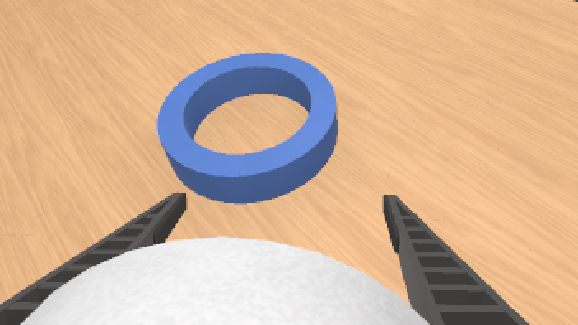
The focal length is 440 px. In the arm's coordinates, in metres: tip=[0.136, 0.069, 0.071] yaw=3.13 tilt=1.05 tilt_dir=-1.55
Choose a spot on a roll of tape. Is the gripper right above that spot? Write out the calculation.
Roll of tape: at (256, 169)
Spot straight below the gripper: (304, 301)
Offset right in the image: about -0.026 m
Offset up in the image: about 0.059 m
Image right, in the arm's axes = (cos(yaw), sin(yaw)) = (cos(3.13), sin(3.13)) = (-1.000, 0.012)
Image up, in the arm's axes = (-sin(yaw), cos(yaw)) = (-0.012, -1.000)
Move = offset right * image right + offset up * image up = -0.026 * (-1.000, 0.012) + 0.059 * (-0.012, -1.000) = (0.025, -0.059) m
New position = tip + move = (0.136, 0.069) + (0.025, -0.059) = (0.161, 0.010) m
Distance to move = sqrt(0.025^2 + (-0.059)^2) = 0.064 m
Lined up (within 0.02 m)? 0.064 >= 0.02, so no
